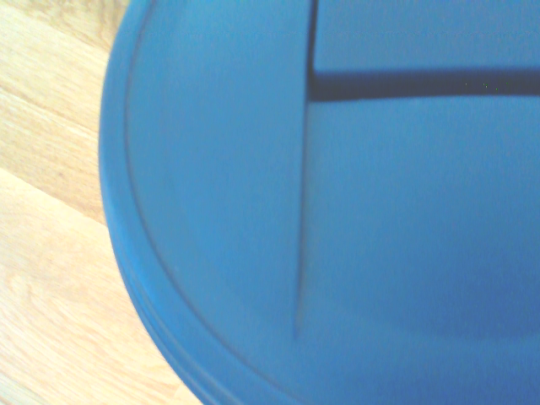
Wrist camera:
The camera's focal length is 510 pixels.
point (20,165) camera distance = 13.1 inches
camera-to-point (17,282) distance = 12.4 inches
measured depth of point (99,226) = 12.5 inches
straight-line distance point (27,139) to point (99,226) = 3.1 inches
